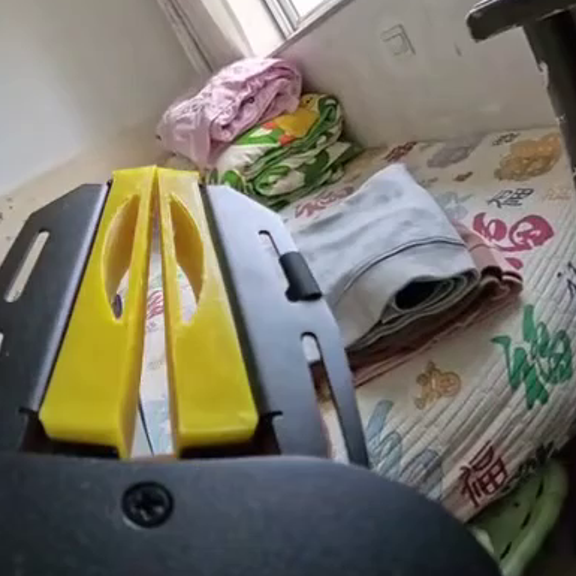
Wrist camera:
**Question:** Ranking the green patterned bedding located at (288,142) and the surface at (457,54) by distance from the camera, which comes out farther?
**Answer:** the green patterned bedding located at (288,142)

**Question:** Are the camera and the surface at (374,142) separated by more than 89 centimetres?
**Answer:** yes

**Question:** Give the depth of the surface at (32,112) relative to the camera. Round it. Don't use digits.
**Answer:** two hundred thirty-five centimetres

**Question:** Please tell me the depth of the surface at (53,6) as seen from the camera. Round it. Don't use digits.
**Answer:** two hundred twenty-four centimetres

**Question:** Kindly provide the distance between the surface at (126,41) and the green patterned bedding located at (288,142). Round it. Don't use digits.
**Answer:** one hundred seventy centimetres

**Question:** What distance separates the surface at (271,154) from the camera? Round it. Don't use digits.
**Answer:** one hundred seventy-five centimetres

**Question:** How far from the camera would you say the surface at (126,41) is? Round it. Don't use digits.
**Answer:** two hundred forty-nine centimetres

